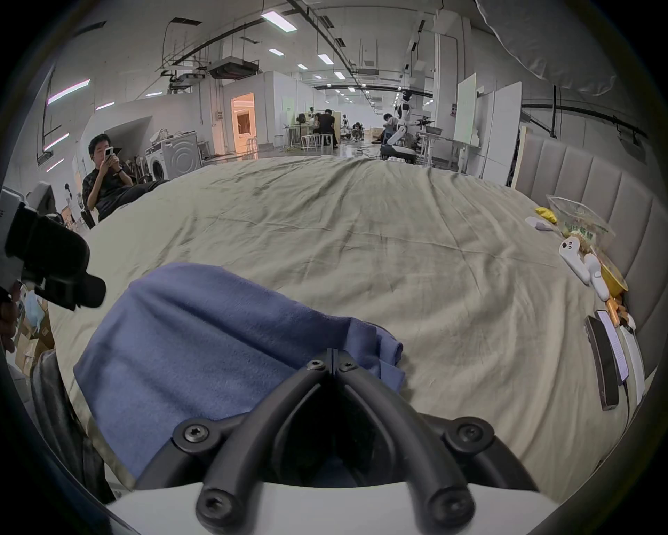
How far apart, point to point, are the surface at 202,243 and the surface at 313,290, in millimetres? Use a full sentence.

From the surface at 202,243 to the surface at 313,290 it is 197 millimetres.

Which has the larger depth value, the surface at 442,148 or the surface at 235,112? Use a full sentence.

Of the surface at 442,148 and the surface at 235,112, the one farther from the camera is the surface at 235,112.

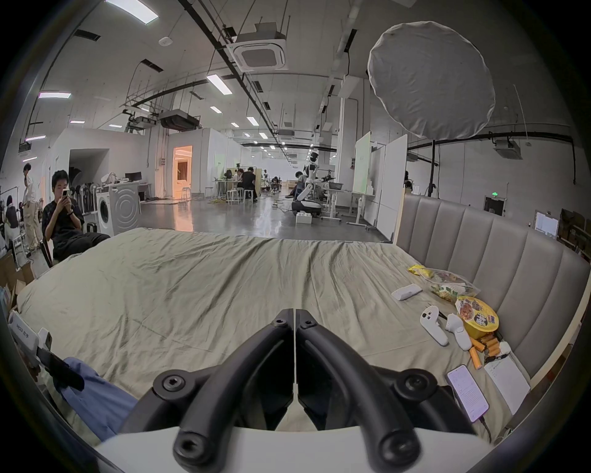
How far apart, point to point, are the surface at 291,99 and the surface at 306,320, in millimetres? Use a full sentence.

From the surface at 291,99 to the surface at 306,320 it is 8147 millimetres.

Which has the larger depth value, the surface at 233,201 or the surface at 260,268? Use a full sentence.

Of the surface at 233,201 and the surface at 260,268, the one farther from the camera is the surface at 233,201.

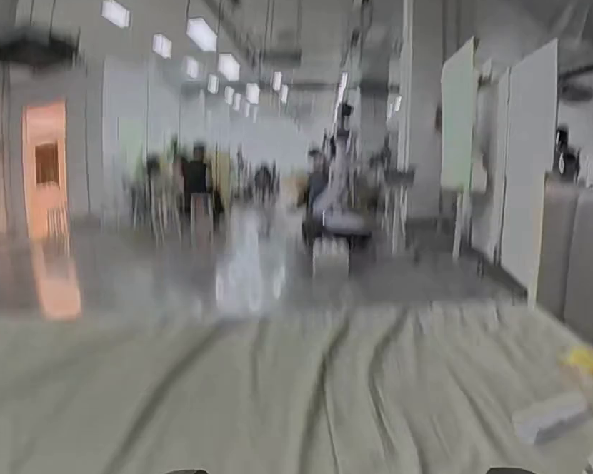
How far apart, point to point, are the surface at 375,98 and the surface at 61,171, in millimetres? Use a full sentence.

From the surface at 375,98 to the surface at 61,171 it is 5828 millimetres.

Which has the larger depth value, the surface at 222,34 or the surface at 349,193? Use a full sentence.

Of the surface at 222,34 and the surface at 349,193, the one farther from the camera is the surface at 222,34.

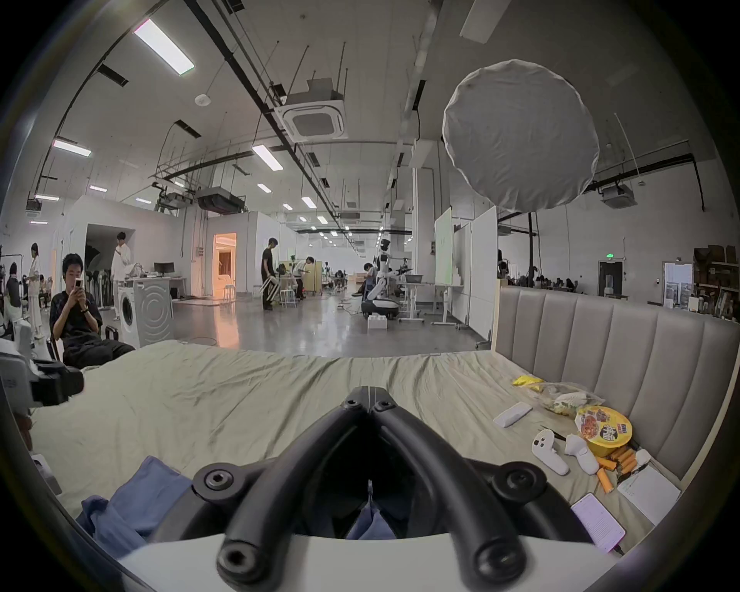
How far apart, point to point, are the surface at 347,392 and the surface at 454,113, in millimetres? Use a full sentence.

From the surface at 347,392 to the surface at 454,113 it is 1316 millimetres.

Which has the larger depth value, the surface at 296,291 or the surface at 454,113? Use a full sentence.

Of the surface at 296,291 and the surface at 454,113, the one farther from the camera is the surface at 296,291.

